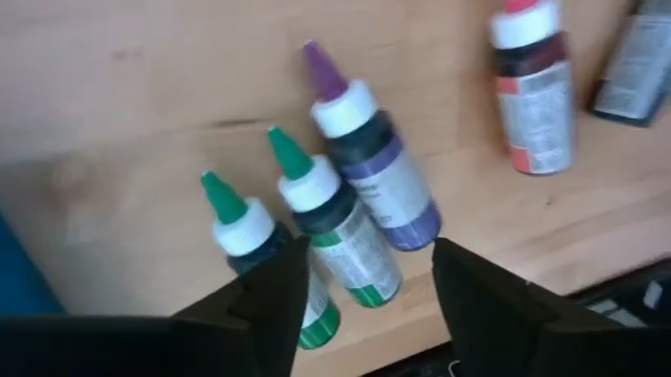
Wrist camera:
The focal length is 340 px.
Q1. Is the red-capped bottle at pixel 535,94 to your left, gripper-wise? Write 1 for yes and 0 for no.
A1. 0

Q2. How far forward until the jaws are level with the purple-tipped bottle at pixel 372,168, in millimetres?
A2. Close to 60 mm.

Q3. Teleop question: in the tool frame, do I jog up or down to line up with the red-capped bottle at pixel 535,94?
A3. Shift up.

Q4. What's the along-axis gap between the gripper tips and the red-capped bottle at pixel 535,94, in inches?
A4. Roughly 3.6 in.

